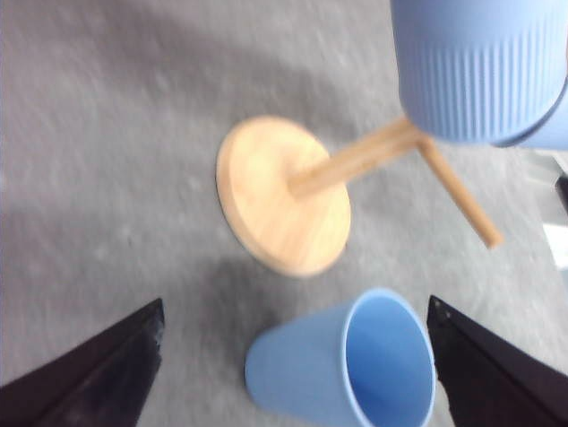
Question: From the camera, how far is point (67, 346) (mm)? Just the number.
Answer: 232

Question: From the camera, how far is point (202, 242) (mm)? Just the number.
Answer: 308

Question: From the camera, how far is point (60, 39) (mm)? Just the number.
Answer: 289

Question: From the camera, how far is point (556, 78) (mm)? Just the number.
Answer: 182

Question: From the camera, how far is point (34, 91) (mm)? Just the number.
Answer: 266

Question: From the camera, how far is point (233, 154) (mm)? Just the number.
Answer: 340

